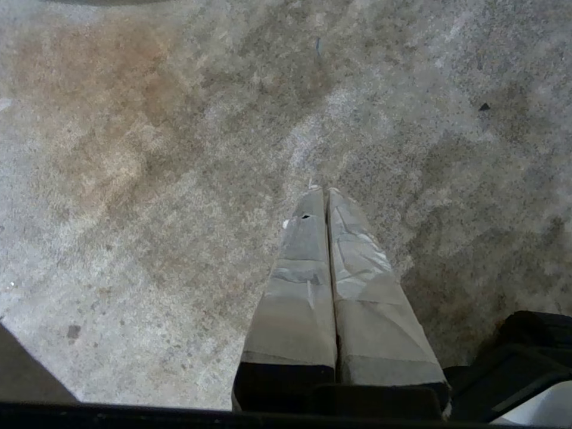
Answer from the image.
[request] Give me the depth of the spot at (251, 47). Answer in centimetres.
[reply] About 54 cm
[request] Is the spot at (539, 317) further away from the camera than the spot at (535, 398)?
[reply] Yes
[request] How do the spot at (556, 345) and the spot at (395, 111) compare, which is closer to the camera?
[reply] The spot at (556, 345)
